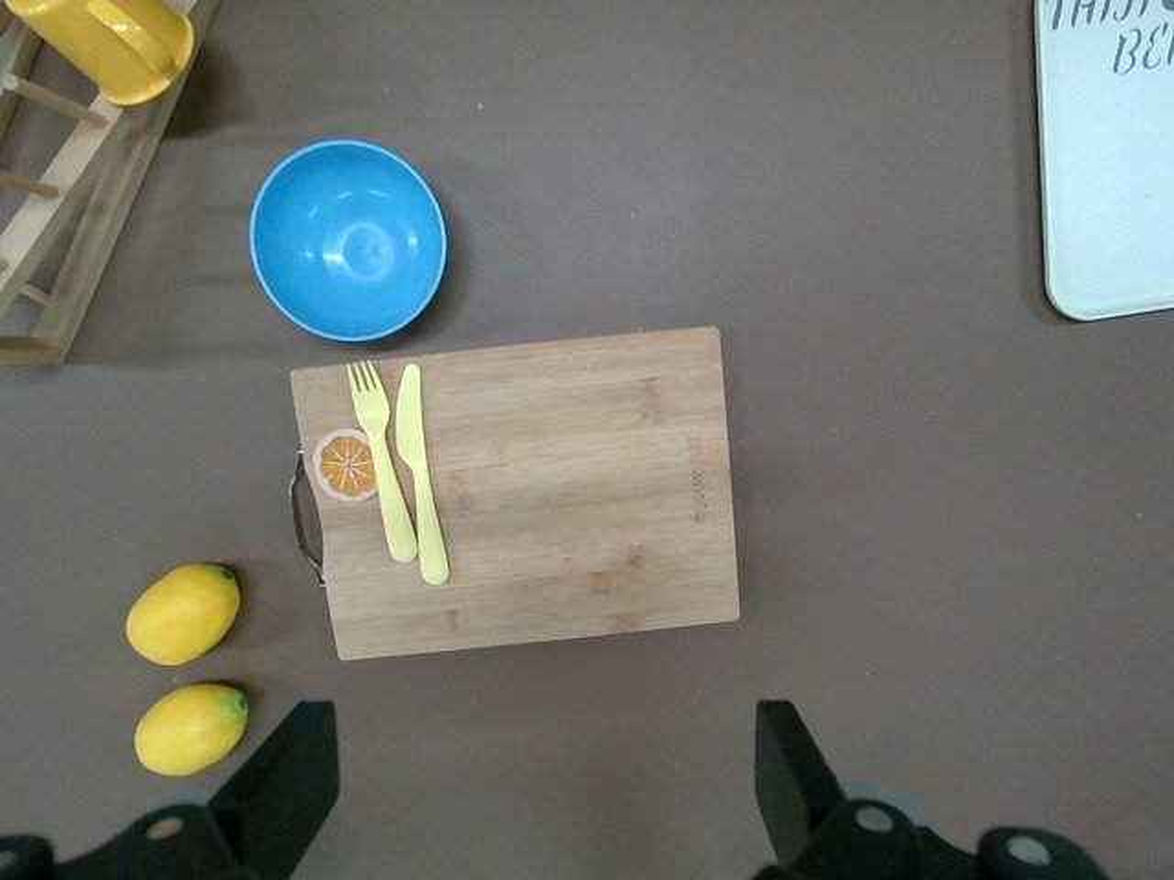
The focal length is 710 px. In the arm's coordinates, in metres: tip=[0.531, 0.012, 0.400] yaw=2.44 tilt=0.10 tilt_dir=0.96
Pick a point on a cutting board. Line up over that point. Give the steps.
Cutting board: at (580, 450)
Spot straight below the gripper: (575, 433)
Gap right in the image ≈ 0.004 m
Gap up in the image ≈ -0.014 m
Image right, in the arm's axes = (cos(yaw), sin(yaw)) = (cos(2.44), sin(2.44)) = (-0.764, 0.645)
Image up, in the arm's axes = (-sin(yaw), cos(yaw)) = (-0.645, -0.764)
Move = gap right × image right + gap up × image up = 0.004 × (-0.764, 0.645) + (-0.014) × (-0.645, -0.764) = (0.006, 0.013) m
New position = tip + move = (0.531, 0.012) + (0.006, 0.013) = (0.537, 0.025) m
Length of the move = √(0.006² + 0.013²) = 0.014 m
Already lined up (within 0.02 m)? 0.014 < 0.02, so yes
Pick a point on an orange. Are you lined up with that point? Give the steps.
Orange: at (343, 466)
Spot straight below the gripper: (575, 433)
Gap right in the image ≈ -0.178 m
Gap up in the image ≈ -0.022 m
Image right, in the arm's axes = (cos(yaw), sin(yaw)) = (cos(2.44), sin(2.44)) = (-0.764, 0.645)
Image up, in the arm's axes = (-sin(yaw), cos(yaw)) = (-0.645, -0.764)
Move = gap right × image right + gap up × image up = -0.178 × (-0.764, 0.645) + (-0.022) × (-0.645, -0.764) = (0.150, -0.098) m
New position = tip + move = (0.531, 0.012) + (0.150, -0.098) = (0.681, -0.086) m
Length of the move = √(0.150² + (-0.098)²) = 0.179 m
Lined up (within 0.02 m)? 0.179 ≥ 0.02, so no
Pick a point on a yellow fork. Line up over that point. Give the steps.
Yellow fork: at (373, 407)
Spot straight below the gripper: (575, 433)
Gap right in the image ≈ -0.152 m
Gap up in the image ≈ 0.023 m
Image right, in the arm's axes = (cos(yaw), sin(yaw)) = (cos(2.44), sin(2.44)) = (-0.764, 0.645)
Image up, in the arm's axes = (-sin(yaw), cos(yaw)) = (-0.645, -0.764)
Move = gap right × image right + gap up × image up = -0.152 × (-0.764, 0.645) + 0.023 × (-0.645, -0.764) = (0.101, -0.116) m
New position = tip + move = (0.531, 0.012) + (0.101, -0.116) = (0.632, -0.104) m
Length of the move = √(0.101² + (-0.116)²) = 0.154 m
Already lined up (within 0.02 m)? 0.154 ≥ 0.02, so no
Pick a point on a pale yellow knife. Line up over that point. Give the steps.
Pale yellow knife: at (409, 407)
Spot straight below the gripper: (575, 433)
Gap right in the image ≈ -0.125 m
Gap up in the image ≈ 0.023 m
Image right, in the arm's axes = (cos(yaw), sin(yaw)) = (cos(2.44), sin(2.44)) = (-0.764, 0.645)
Image up, in the arm's axes = (-sin(yaw), cos(yaw)) = (-0.645, -0.764)
Move = gap right × image right + gap up × image up = -0.125 × (-0.764, 0.645) + 0.023 × (-0.645, -0.764) = (0.081, -0.098) m
New position = tip + move = (0.531, 0.012) + (0.081, -0.098) = (0.612, -0.086) m
Length of the move = √(0.081² + (-0.098)²) = 0.127 m
Already lined up (within 0.02 m)? 0.127 ≥ 0.02, so no
